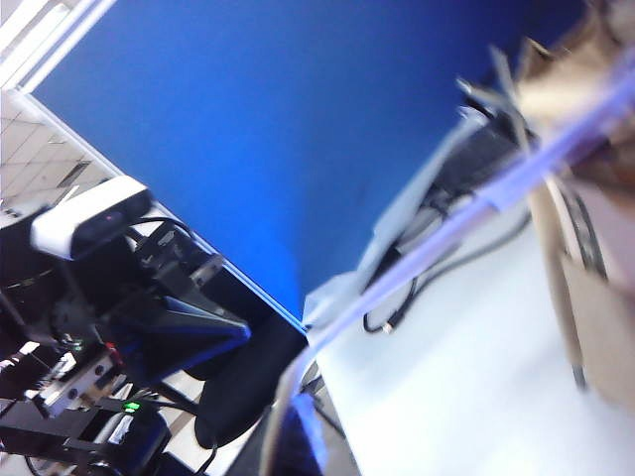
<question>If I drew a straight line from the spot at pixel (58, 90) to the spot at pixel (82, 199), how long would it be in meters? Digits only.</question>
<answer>0.353</answer>
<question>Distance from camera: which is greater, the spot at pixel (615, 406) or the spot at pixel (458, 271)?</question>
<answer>spot at pixel (458, 271)</answer>
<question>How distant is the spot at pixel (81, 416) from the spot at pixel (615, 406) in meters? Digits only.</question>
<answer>0.470</answer>
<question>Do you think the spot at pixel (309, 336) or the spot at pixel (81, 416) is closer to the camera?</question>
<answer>spot at pixel (81, 416)</answer>
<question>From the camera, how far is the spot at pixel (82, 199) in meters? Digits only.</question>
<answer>0.244</answer>
